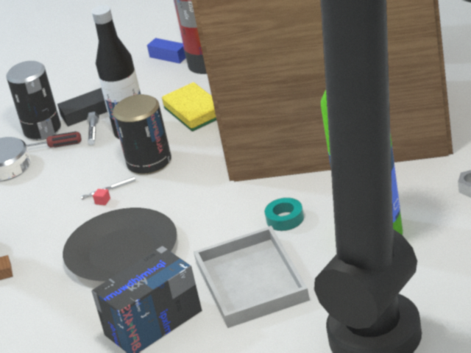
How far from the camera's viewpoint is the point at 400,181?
2.148 m

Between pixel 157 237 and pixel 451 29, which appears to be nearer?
pixel 157 237

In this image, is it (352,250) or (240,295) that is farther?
(240,295)

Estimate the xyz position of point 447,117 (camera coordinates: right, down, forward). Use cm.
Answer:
(31.7, -8.9, 214.2)

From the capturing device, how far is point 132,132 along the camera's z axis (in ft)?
7.294

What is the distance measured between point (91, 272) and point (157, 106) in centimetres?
30.6

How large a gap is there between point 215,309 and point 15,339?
0.284 meters

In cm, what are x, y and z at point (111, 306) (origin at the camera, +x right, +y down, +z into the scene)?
(-16.4, 17.2, 189.4)

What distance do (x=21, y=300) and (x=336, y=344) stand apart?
498 mm

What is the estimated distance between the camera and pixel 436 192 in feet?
6.927

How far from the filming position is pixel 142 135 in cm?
222.7

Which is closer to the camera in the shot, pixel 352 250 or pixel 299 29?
pixel 352 250

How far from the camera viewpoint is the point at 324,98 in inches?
75.49

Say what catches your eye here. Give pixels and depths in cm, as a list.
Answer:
- can (33, 100): 236.1 cm
- screwdriver (61, 140): 237.1 cm

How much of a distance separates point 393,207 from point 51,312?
1.662ft

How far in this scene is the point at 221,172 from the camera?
7.367ft

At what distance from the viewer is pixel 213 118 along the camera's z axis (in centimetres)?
236.4

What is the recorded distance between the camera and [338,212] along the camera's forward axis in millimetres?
1729
